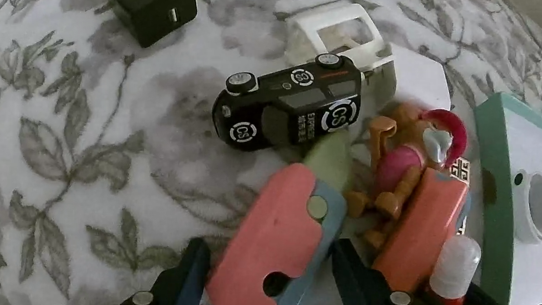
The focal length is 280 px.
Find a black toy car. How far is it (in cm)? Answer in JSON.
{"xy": [298, 103], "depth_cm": 11.3}
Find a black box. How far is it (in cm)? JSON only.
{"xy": [153, 2], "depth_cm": 12.3}
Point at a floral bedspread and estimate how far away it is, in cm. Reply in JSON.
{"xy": [67, 161], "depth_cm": 12.3}
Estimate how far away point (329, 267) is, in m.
0.129
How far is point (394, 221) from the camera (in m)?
0.111
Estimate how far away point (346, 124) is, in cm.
12.8
